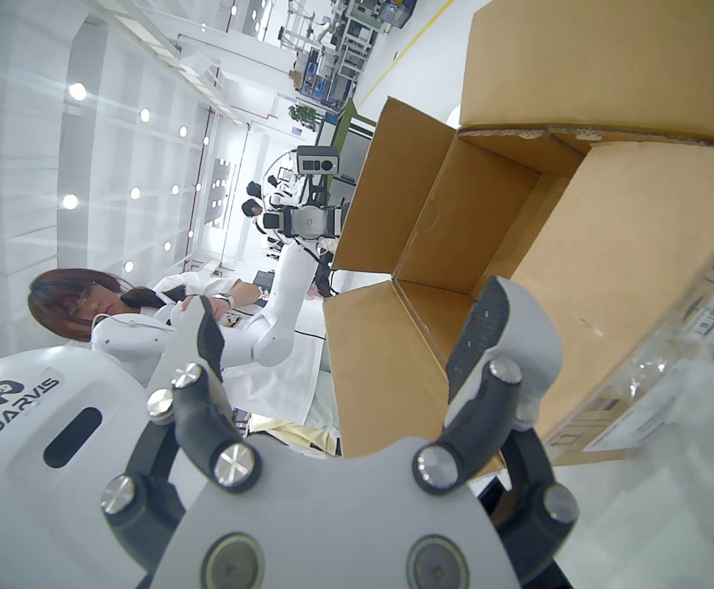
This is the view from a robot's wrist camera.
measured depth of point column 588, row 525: 9 inches
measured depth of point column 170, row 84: 192 inches
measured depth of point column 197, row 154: 245 inches
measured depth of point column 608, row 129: 6 inches
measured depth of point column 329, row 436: 47 inches
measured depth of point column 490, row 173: 15 inches
